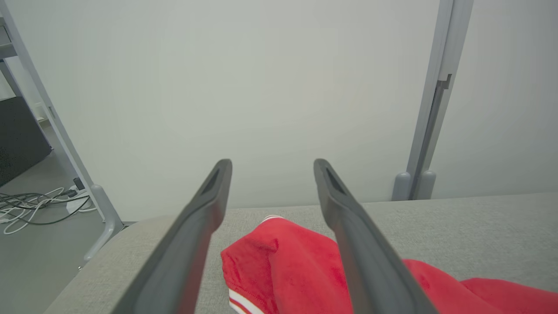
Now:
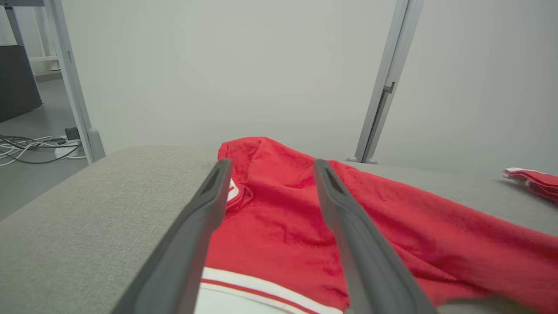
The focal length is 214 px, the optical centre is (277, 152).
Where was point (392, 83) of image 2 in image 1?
[448, 75]
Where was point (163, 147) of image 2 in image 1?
[171, 222]
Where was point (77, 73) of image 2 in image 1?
[65, 128]
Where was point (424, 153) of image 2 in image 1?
[494, 154]
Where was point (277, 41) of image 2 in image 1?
[292, 49]
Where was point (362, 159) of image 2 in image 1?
[416, 174]
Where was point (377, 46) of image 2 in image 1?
[424, 31]
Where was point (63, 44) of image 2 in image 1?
[43, 99]
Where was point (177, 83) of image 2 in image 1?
[178, 121]
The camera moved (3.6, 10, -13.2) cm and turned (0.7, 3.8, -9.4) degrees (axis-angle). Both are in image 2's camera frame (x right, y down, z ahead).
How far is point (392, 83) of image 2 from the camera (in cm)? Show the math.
Same point in image 1: (448, 75)
Lens distortion: too large to triangulate
Estimated depth ≈ 62.7 cm
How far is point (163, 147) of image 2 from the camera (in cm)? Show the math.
Same point in image 1: (171, 222)
Lens distortion: small
Corrected for the turn = (171, 222) rotated by (-0.7, -3.8, 9.4) degrees = (141, 207)
Parallax in y = 207 − 147 = 60 px
Pixels from centre = 207 − 152 = 55 px
Depth = (focal length × move down − pixels from centre × move ahead) / parallax = (214 × 10 − 55 × (-13.2)) / 60 = (2140 − (-726)) / 60 = 2866 / 60 = 47.8 cm
